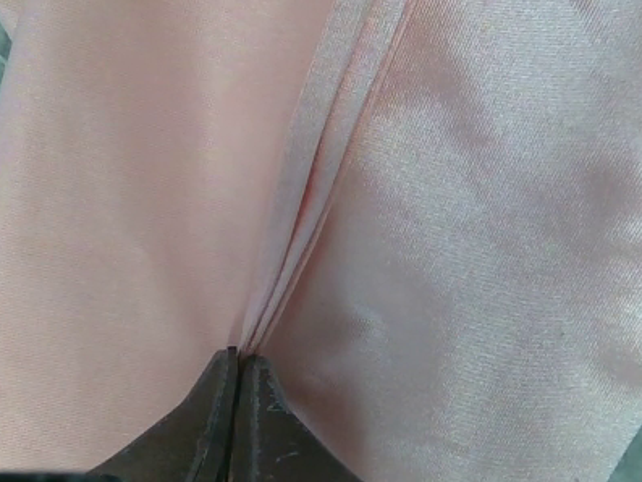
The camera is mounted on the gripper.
> Does the spot at pixel (207, 191) appear closer to the camera than the spot at pixel (122, 461) in this picture? Reply YES or NO.
NO.
> How far are the spot at pixel (270, 290) and the spot at pixel (25, 461) from each other? Give it in cm. Just the number.
7.4
> What distance separates the spot at pixel (25, 461) from the camera? Give it in cm. Just the number.
14.4
> What's the range from the camera to the spot at pixel (628, 395)? Give it in cm. Just the number.
14.1
> What's the distance to the spot at pixel (594, 319) from the camera position? Give it in cm. Just the number.
14.0
> How far is the spot at pixel (270, 290) from me, looking through this camera? Give it in cm. Just the number.
14.3
> what depth is the spot at pixel (458, 125) at
Give it in cm. Just the number.
13.8
